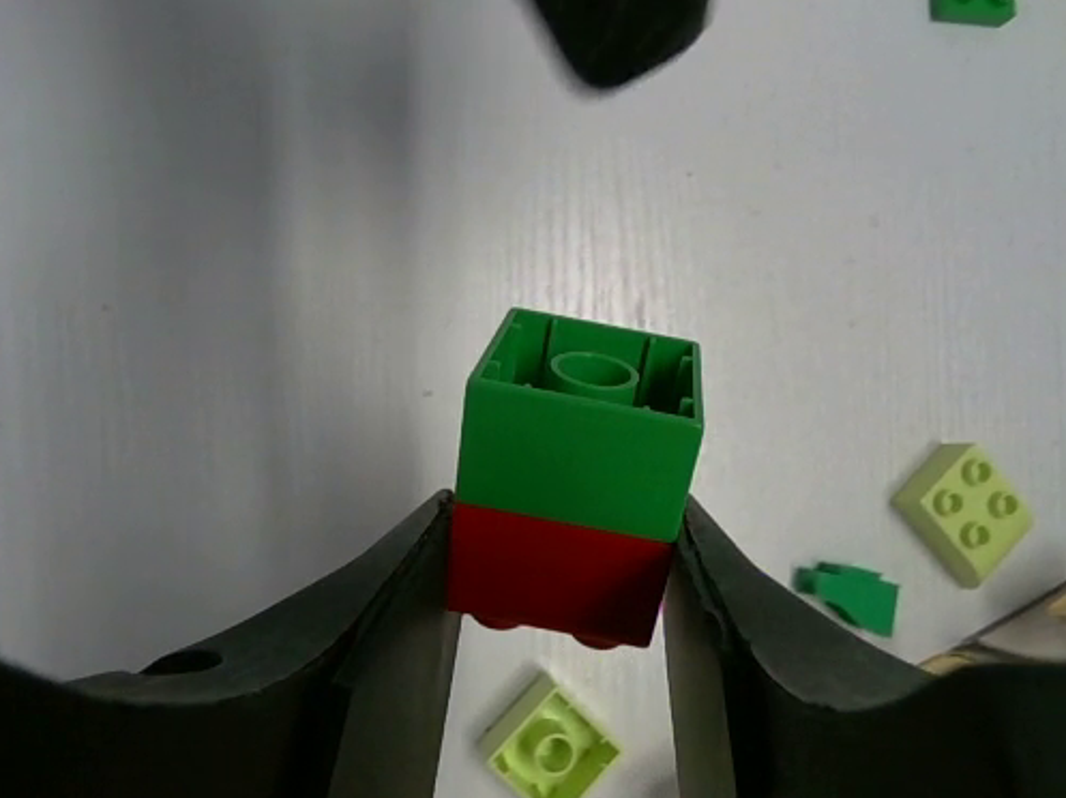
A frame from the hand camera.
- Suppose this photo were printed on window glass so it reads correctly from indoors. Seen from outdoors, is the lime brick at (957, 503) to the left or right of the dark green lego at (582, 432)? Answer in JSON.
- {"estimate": "left"}
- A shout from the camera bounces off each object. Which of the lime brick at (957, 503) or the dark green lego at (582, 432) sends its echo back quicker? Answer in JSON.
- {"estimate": "the dark green lego"}
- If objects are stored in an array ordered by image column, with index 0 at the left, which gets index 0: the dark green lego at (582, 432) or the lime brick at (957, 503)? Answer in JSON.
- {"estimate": "the dark green lego"}
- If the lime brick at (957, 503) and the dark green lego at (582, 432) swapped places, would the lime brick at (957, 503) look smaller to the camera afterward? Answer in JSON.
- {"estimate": "no"}
